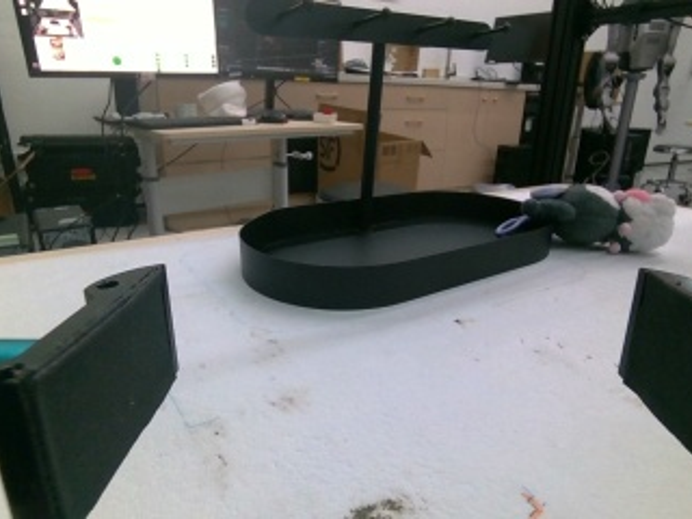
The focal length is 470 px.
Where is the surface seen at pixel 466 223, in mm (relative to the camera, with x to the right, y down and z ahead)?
(128, -38, 498)

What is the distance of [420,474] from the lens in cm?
17.7

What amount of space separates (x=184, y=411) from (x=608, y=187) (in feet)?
12.89

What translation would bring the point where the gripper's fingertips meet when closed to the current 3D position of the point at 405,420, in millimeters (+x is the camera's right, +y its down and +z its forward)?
(15, 64, 93)

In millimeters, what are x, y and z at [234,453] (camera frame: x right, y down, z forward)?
(-44, 77, 186)

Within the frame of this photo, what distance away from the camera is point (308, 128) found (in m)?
1.63

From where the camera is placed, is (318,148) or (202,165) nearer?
(202,165)

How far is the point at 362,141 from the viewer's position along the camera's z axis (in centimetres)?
233.3

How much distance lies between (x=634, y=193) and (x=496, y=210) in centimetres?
12.7

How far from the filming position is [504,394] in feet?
0.74

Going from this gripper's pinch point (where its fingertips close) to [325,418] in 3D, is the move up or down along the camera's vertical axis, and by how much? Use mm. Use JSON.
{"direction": "down", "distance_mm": 62}

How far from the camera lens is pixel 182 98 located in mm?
1831

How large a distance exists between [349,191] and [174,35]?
2.623 feet

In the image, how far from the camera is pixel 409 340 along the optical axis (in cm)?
27.0

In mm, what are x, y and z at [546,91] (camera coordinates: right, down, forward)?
(610, -511, 1419)

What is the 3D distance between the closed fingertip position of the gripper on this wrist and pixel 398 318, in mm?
187

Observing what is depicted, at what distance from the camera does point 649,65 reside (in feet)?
10.05

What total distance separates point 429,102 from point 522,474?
3146 mm

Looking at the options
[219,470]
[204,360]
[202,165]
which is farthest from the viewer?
[202,165]

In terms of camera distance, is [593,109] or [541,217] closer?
[541,217]

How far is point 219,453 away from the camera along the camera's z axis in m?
0.19

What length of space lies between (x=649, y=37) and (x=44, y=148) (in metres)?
3.59

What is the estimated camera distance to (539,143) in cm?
148.4

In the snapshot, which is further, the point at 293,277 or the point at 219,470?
the point at 293,277

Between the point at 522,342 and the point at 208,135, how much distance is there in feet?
4.32

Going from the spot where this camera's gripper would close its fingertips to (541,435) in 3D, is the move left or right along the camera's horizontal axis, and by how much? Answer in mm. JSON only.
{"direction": "right", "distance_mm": 73}

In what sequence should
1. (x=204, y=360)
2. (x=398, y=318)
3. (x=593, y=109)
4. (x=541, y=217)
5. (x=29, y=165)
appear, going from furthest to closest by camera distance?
(x=593, y=109) → (x=29, y=165) → (x=541, y=217) → (x=398, y=318) → (x=204, y=360)
